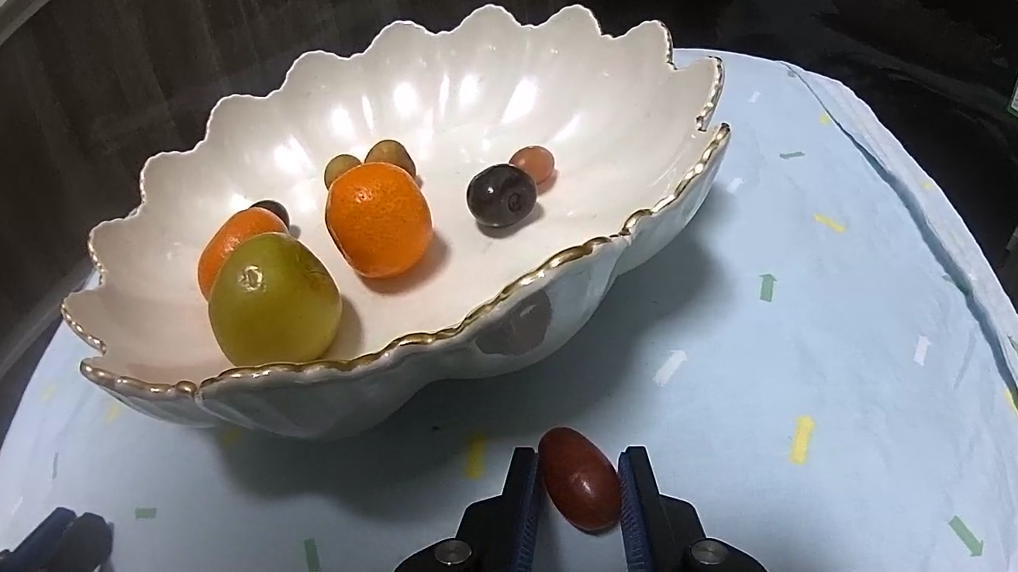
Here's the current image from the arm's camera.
To centre the green round fruit seen at (276, 307) in the photo, should the green round fruit seen at (276, 307) be slid right or left, as seen from the camera? Format: JSON

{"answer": "right"}

If y coordinates were measured upward from the bottom edge of the photo, which of the oval reddish-brown fruit seen at (581, 482) or the green round fruit seen at (276, 307) would have the larger y? Format: JSON

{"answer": "the green round fruit"}

If the robot grabbed the oval reddish-brown fruit seen at (581, 482) when it meant to grab the green round fruit seen at (276, 307), did it err to the left or right? Format: JSON

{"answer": "right"}

